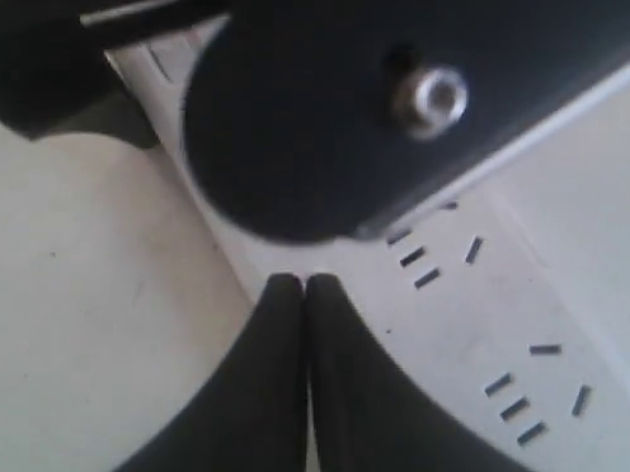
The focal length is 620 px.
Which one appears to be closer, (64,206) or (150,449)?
(150,449)

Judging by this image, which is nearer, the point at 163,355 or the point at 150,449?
the point at 150,449

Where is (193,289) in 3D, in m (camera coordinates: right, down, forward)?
(-0.036, 0.016, 0.188)

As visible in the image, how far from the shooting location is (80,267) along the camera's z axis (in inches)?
7.40

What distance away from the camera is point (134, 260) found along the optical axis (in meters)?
0.19

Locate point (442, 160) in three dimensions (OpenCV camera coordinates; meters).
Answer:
(0.013, -0.008, 0.063)

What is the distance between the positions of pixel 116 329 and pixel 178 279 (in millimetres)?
23

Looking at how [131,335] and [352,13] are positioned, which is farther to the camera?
[131,335]

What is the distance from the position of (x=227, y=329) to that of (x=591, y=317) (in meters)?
0.10

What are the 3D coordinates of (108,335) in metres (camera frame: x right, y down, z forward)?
(-0.060, 0.029, 0.184)

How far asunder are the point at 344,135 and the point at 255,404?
0.131 feet

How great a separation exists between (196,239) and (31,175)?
5.7cm

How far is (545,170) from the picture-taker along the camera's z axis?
0.649ft

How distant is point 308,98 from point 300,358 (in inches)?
2.09

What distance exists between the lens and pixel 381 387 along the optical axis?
0.292 ft

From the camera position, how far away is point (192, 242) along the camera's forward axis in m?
0.19

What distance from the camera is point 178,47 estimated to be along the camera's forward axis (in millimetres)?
183

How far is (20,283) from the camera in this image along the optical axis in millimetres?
186

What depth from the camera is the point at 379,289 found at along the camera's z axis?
0.18 m

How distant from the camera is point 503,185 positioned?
19.6cm

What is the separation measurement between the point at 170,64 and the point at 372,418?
0.440 feet
